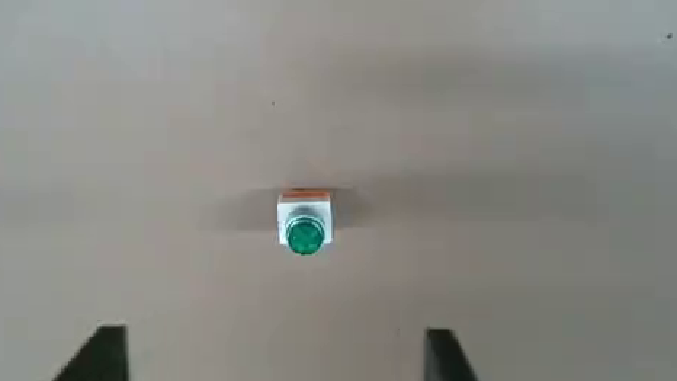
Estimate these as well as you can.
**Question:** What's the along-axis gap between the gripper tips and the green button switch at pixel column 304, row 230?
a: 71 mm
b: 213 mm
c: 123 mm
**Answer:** b

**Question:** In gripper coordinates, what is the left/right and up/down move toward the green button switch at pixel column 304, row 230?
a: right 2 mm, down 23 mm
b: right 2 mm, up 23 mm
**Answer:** a

